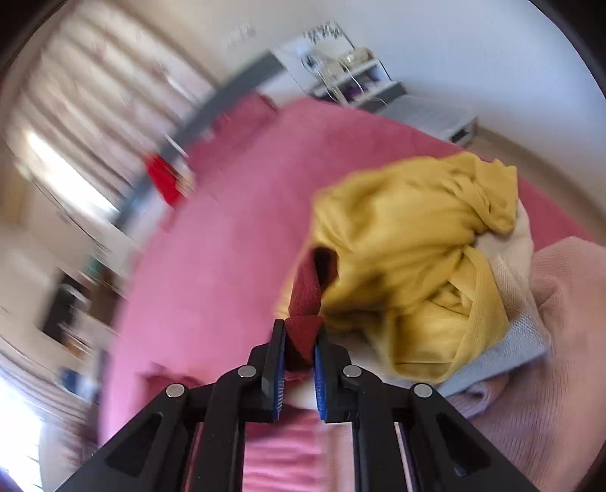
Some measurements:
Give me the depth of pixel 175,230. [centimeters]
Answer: 113.4cm
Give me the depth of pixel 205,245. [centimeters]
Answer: 71.8cm
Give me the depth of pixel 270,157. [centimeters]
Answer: 81.5cm
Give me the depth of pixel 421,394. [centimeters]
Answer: 6.2cm
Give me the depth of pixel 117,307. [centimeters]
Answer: 195.3cm
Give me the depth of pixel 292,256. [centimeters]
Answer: 42.3cm
